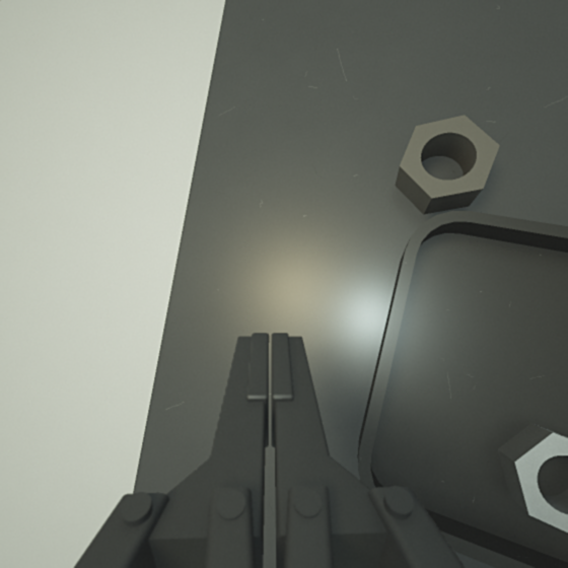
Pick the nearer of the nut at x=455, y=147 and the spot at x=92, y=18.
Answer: the nut at x=455, y=147
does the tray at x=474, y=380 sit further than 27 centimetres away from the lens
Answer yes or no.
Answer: No
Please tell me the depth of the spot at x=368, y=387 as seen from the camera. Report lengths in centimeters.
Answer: Around 16.4 centimetres.
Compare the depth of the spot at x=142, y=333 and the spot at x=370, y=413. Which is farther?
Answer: It's the spot at x=142, y=333.
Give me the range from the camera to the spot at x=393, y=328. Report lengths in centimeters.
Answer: Somewhere near 14.9 centimetres.
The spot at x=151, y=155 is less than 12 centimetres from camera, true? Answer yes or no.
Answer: No
